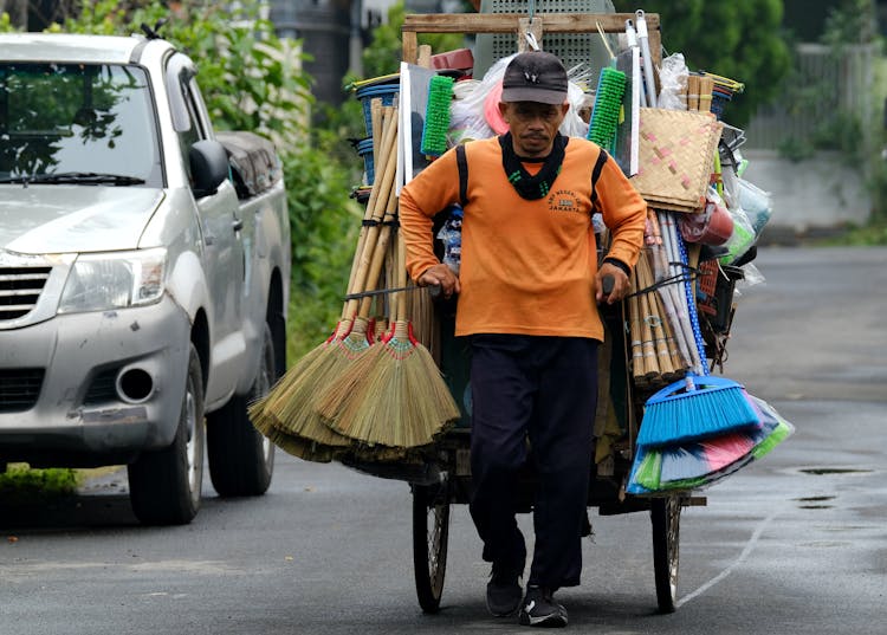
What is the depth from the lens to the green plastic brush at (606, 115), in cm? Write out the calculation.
Edge pixels: (615, 68), (600, 146)
Actual size across the view: about 28.2 cm
Size in pixels = sqrt((615 - 600)^2 + (146 - 68)^2) = 79 px
Focal length: about 4510 px
Distance = focal length * actual size / size in pixels = 4510 * 28.2 / 79 = 1609.9 cm
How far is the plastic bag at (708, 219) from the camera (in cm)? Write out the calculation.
Edge pixels: (685, 241), (724, 204)
Actual size across the view: about 19.0 cm
Size in pixels = sqrt((724 - 685)^2 + (241 - 204)^2) = 54 px
Distance = focal length * actual size / size in pixels = 4510 * 19.0 / 54 = 1586.9 cm
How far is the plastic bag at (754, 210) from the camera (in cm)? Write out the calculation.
Edge pixels: (738, 178), (765, 227)
Actual size across the view: about 20.9 cm
Size in pixels = sqrt((765 - 738)^2 + (227 - 178)^2) = 56 px
Distance = focal length * actual size / size in pixels = 4510 * 20.9 / 56 = 1683.2 cm
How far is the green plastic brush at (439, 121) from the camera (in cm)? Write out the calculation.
Edge pixels: (442, 74), (432, 158)
Actual size across the view: about 30.0 cm
Size in pixels = sqrt((442 - 432)^2 + (158 - 74)^2) = 85 px
Distance = focal length * actual size / size in pixels = 4510 * 30.0 / 85 = 1591.8 cm
